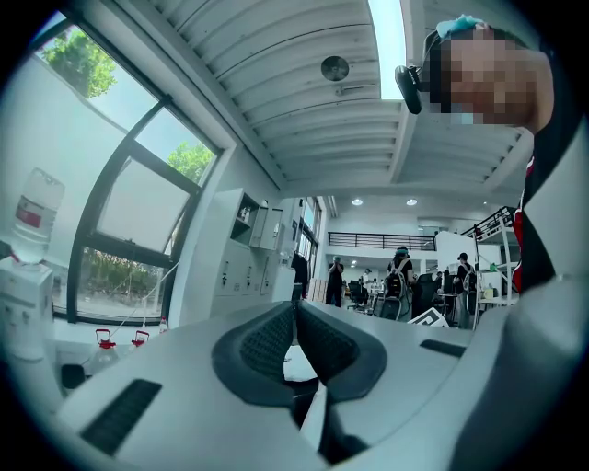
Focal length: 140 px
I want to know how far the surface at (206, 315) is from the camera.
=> Roughly 89.1 centimetres.
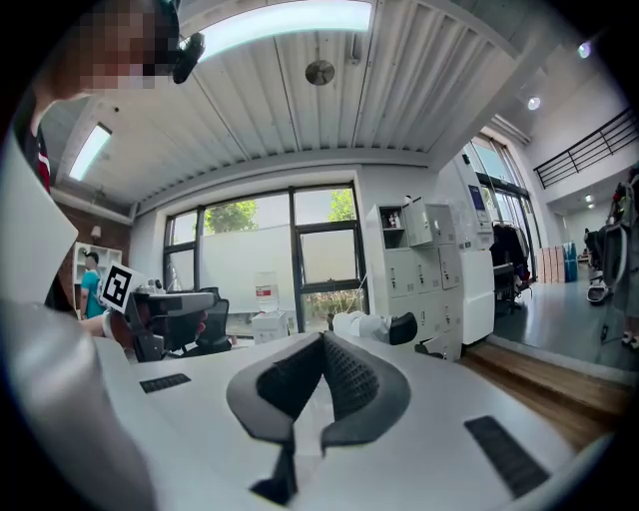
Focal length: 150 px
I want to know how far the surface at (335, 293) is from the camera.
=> Roughly 226.4 centimetres.
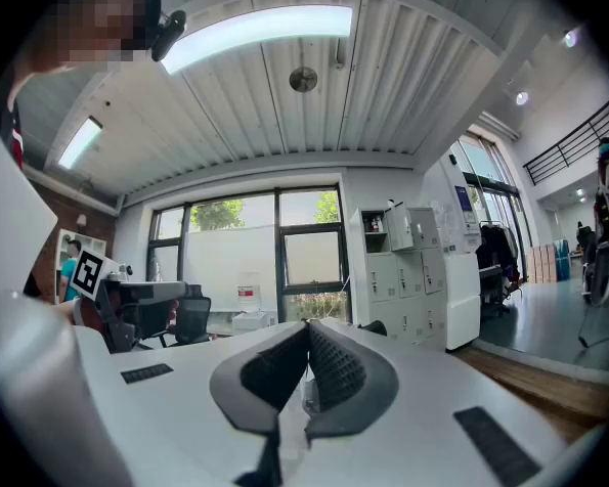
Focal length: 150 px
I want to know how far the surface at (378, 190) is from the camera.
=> Roughly 215.4 centimetres.
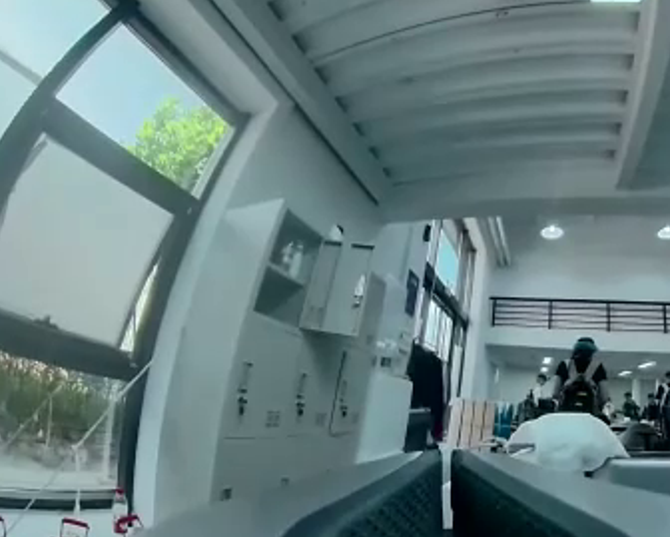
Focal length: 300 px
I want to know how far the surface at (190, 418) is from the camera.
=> Roughly 115.5 centimetres.
